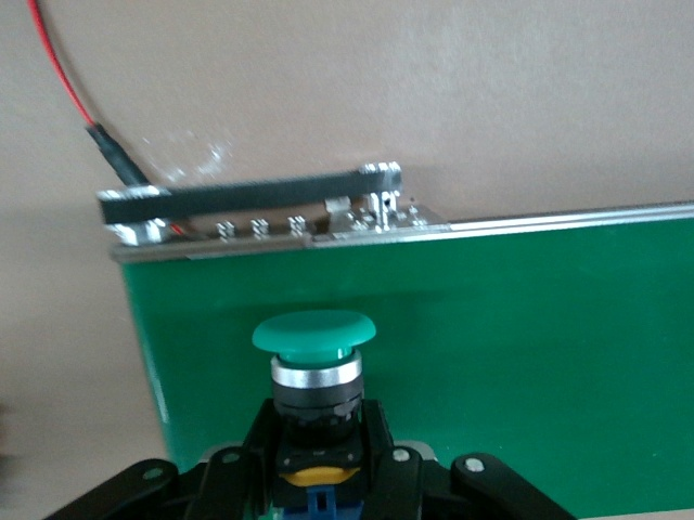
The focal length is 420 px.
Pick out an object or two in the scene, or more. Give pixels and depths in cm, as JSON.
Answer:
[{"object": "green button", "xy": [315, 337], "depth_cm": 12.9}]

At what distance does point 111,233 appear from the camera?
22.7 centimetres

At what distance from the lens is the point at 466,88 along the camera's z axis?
8.45 inches

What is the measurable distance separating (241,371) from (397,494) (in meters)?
0.10

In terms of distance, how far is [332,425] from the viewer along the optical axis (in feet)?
0.42

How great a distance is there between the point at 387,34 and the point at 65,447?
30.8cm

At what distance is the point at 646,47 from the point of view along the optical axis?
0.698ft

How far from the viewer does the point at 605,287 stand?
17.3 centimetres

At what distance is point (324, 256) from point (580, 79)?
16.7 cm

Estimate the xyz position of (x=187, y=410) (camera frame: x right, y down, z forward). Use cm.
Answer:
(-7.1, 6.4, 18.3)

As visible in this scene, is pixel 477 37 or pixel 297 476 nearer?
pixel 297 476

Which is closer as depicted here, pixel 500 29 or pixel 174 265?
pixel 174 265

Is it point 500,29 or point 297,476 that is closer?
point 297,476

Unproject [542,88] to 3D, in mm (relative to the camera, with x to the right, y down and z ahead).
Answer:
(100, -92, 216)

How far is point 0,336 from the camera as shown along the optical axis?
9.46 inches

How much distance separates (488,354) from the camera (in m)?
0.18

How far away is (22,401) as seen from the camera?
25.2 centimetres

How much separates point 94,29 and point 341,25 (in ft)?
0.39
